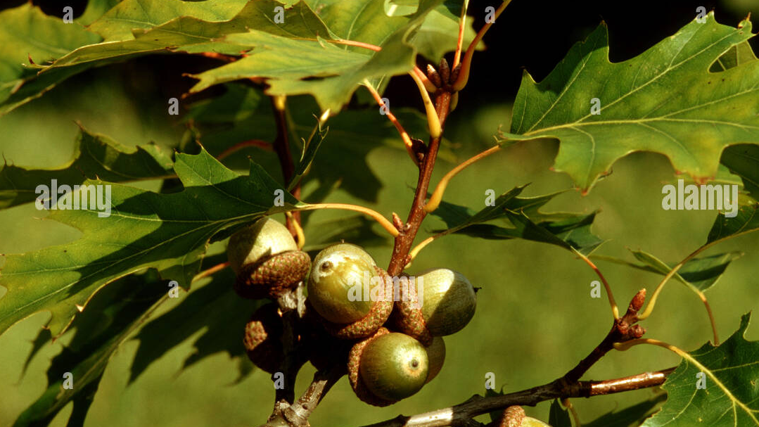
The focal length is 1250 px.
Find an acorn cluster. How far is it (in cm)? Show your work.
Position in the image: (349, 311)
Opposite edges: (231, 267), (445, 346)
Size in the image = √((445 - 231)² + (346 - 267)²) = 228 px
Physical size ≈ 5.6 cm
Distance from the camera = focal length · physical size / size in the image = 1250 · 5.6 / 228 = 30.7 cm
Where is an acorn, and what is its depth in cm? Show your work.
Position in the image: (349, 291)
Opposite edges: (329, 247), (368, 335)
Size in the image = √((368 - 329)² + (335 - 247)²) = 96 px
Physical size ≈ 2.3 cm
Distance from the camera = focal length · physical size / size in the image = 1250 · 2.3 / 96 = 29.9 cm
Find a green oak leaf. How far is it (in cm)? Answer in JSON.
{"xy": [129, 241], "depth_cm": 29.9}
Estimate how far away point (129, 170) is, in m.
0.33
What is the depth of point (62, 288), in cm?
29.4
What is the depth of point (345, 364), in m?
0.31
